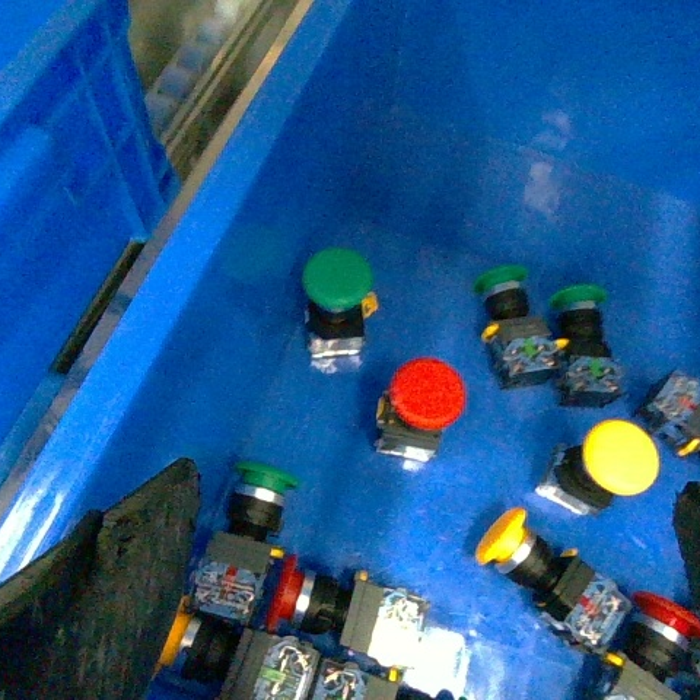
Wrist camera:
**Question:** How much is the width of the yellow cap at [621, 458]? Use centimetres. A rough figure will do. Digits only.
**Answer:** 4

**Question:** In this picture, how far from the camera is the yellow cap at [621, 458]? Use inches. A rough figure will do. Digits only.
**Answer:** 11

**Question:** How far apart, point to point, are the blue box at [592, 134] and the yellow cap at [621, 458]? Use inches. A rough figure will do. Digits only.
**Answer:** 11

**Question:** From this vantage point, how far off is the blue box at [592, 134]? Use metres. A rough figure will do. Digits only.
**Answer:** 0.45

